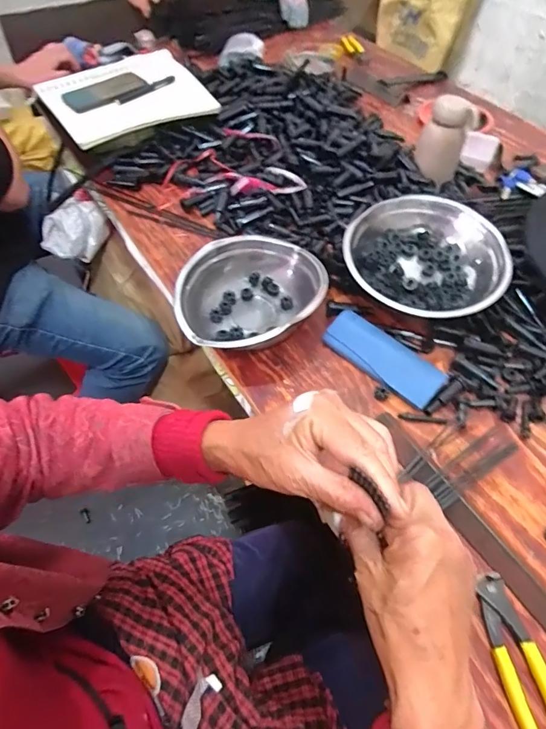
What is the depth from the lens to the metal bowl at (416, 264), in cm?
64.1
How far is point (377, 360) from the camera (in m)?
0.576
